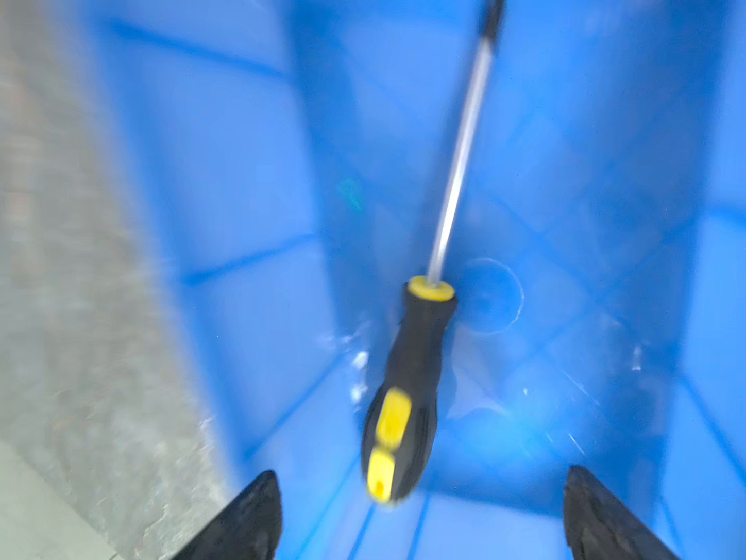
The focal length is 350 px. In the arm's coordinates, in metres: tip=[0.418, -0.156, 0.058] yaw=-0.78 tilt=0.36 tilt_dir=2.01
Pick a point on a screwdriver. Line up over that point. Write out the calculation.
Screwdriver: pixel (406, 395)
Where the gripper would land: (455, 404)
Offset right in the image ≈ -0.012 m
Offset up in the image ≈ 0.015 m
Image right, in the arm's axes = (cos(yaw), sin(yaw)) = (cos(-0.78), sin(-0.78)) = (0.711, -0.703)
Image up, in the arm's axes = (-sin(yaw), cos(yaw)) = (0.703, 0.711)
Move = offset right × image right + offset up × image up = -0.012 × (0.711, -0.703) + 0.015 × (0.703, 0.711) = (0.002, 0.019) m
Goal = tip + move = (0.418, -0.156) + (0.002, 0.019) = (0.420, -0.137) m
Length of the move = √(0.002² + 0.019²) = 0.019 m
Already lined up (within 0.02 m)? 0.019 < 0.02, so yes
